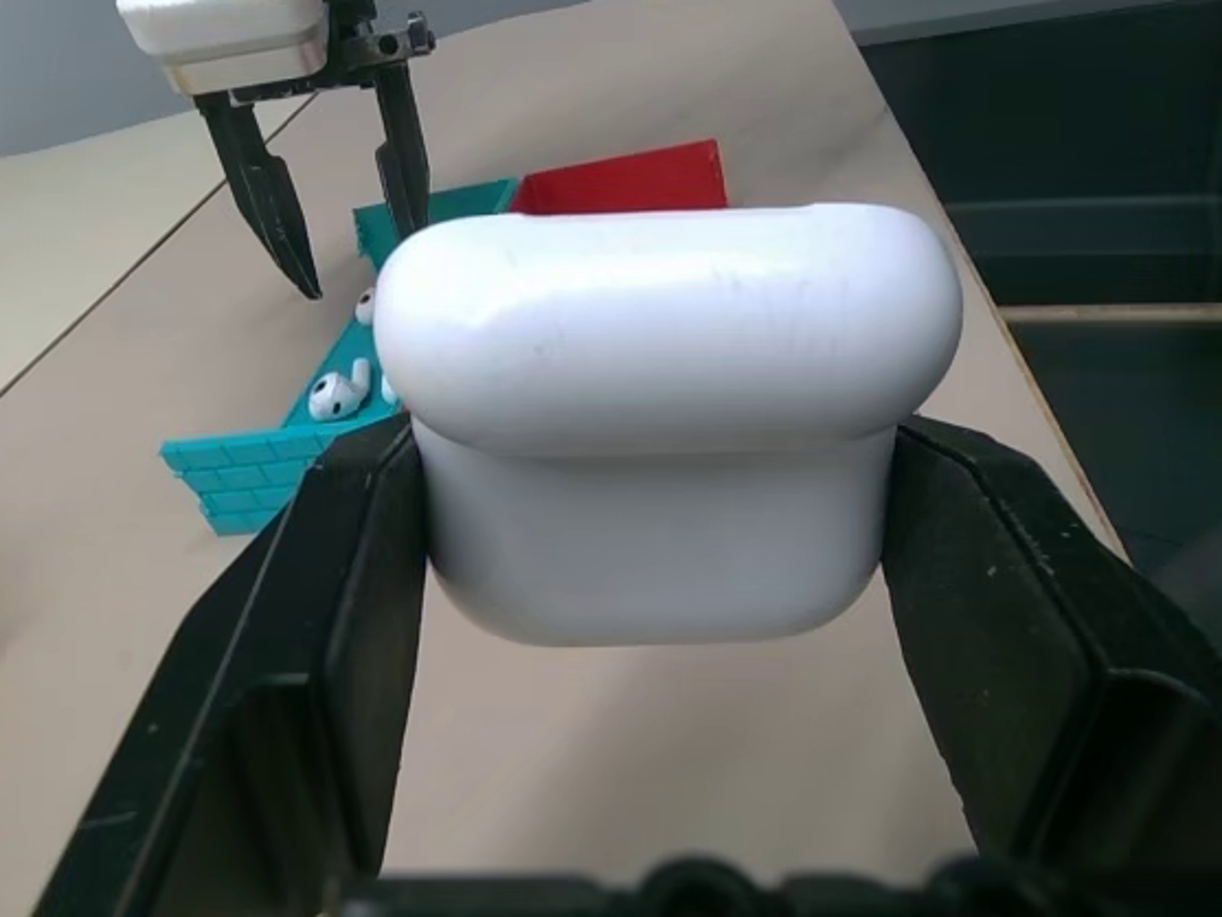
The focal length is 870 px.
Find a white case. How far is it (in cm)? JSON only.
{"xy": [659, 400], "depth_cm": 7.2}
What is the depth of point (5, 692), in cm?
21.1
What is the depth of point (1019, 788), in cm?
6.7
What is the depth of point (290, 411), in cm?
27.7
